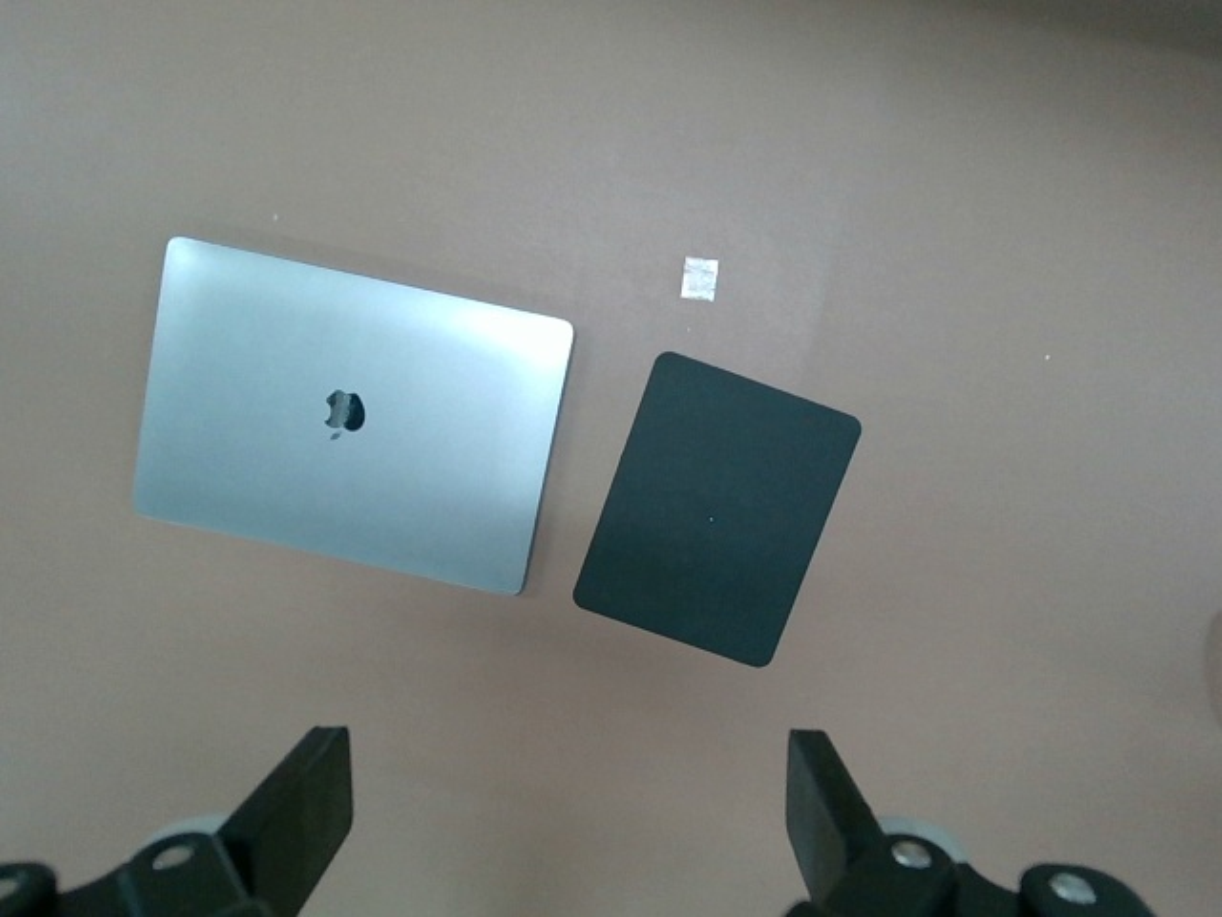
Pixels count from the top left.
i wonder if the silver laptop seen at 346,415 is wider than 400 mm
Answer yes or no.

No

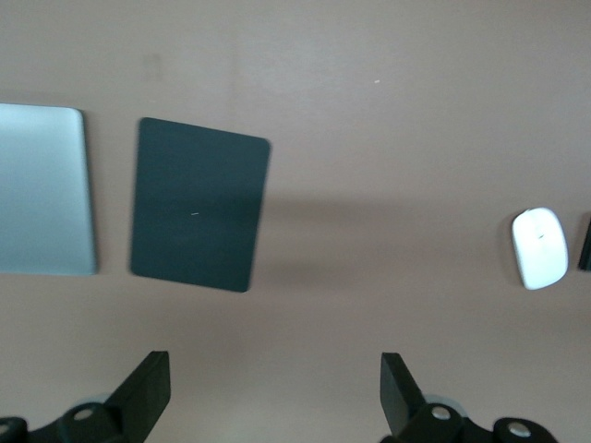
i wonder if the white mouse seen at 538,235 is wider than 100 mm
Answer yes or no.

No

